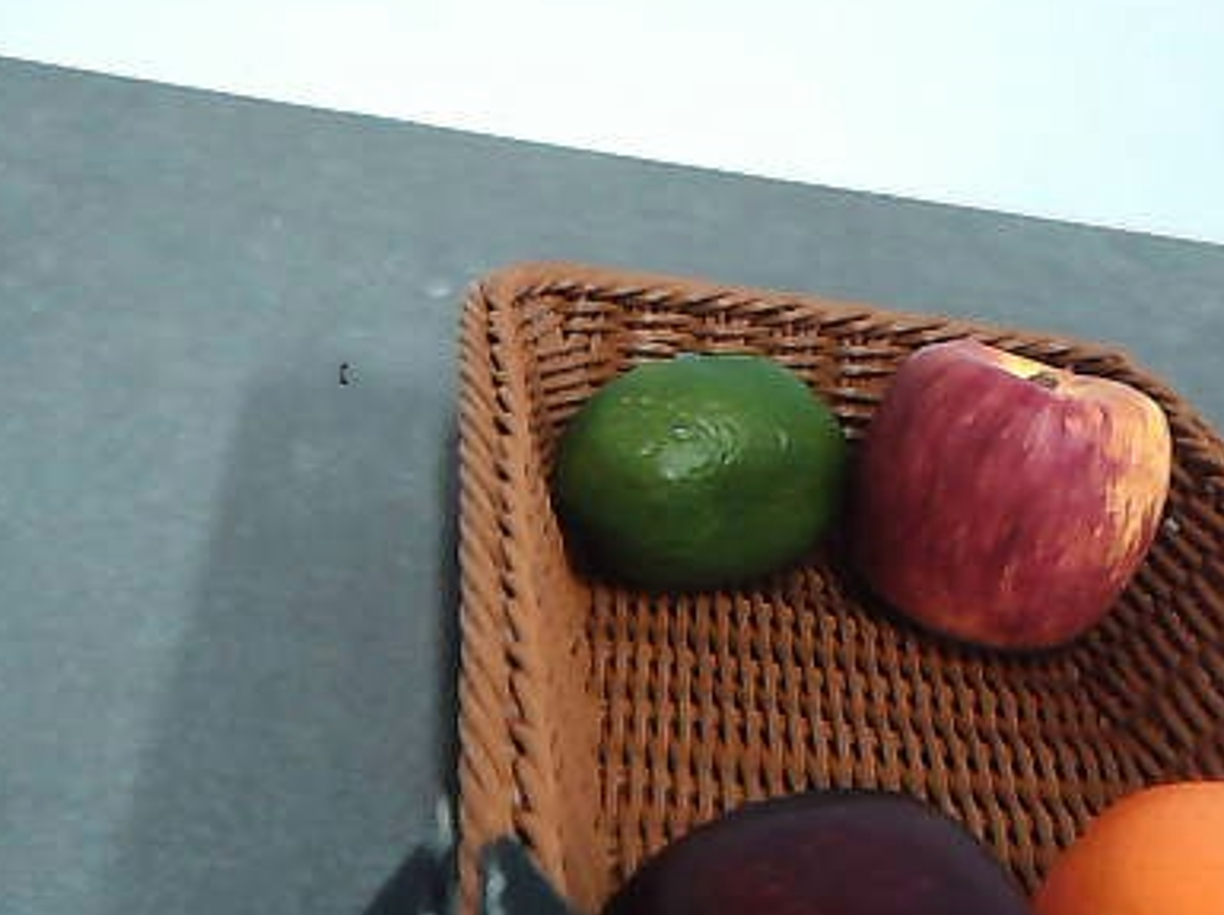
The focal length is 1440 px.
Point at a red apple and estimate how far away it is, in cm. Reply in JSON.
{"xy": [1015, 474], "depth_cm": 32.9}
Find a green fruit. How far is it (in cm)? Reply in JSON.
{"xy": [697, 478], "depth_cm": 33.5}
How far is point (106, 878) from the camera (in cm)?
27.5
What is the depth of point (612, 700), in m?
0.325
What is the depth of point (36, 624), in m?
0.337
